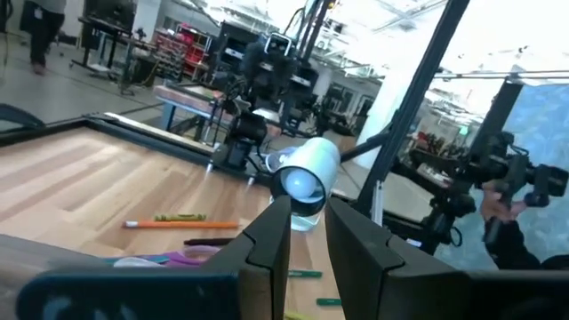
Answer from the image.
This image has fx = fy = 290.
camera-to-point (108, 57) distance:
15ft
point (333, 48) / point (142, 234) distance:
15ft
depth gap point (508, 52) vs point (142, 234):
10ft
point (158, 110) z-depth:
13ft
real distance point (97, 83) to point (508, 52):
18ft
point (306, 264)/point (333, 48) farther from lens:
point (333, 48)
